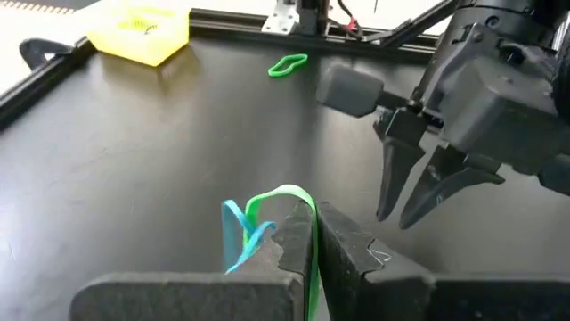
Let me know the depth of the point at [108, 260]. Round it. 10 in.
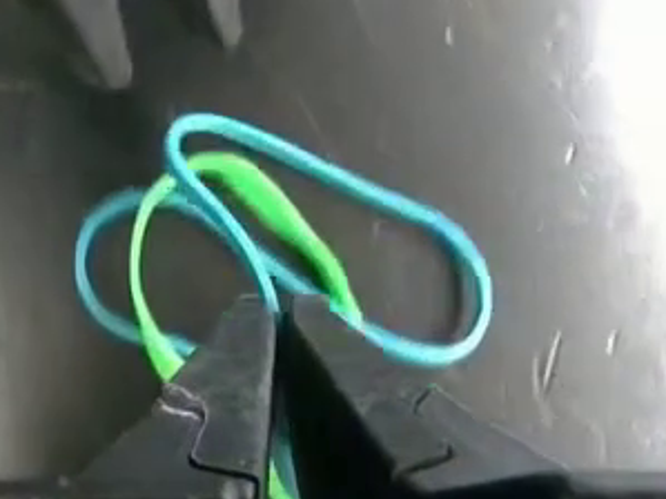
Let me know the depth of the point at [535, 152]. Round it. 6 in.
